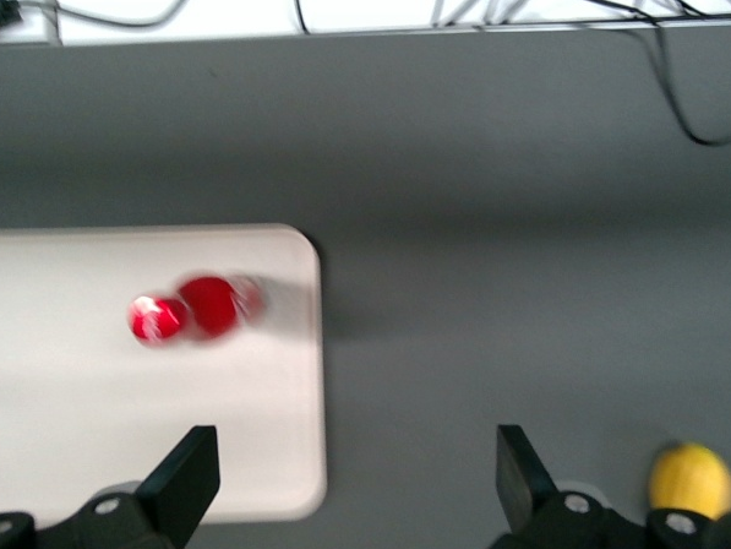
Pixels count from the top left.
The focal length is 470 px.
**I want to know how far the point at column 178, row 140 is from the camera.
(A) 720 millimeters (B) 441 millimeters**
(B)

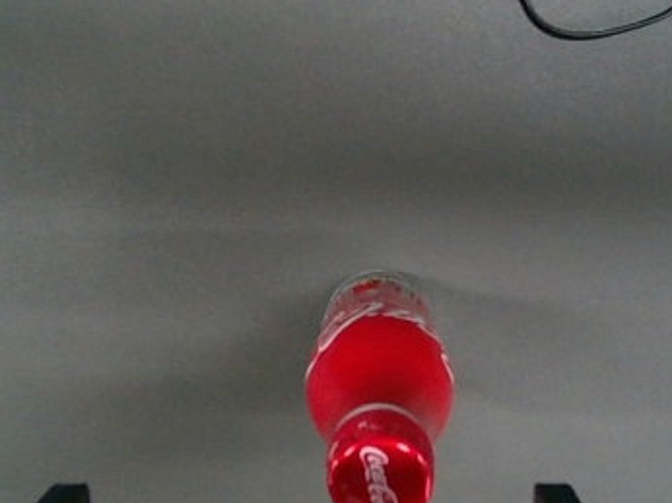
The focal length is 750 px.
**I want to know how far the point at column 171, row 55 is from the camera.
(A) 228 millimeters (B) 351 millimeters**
(B)

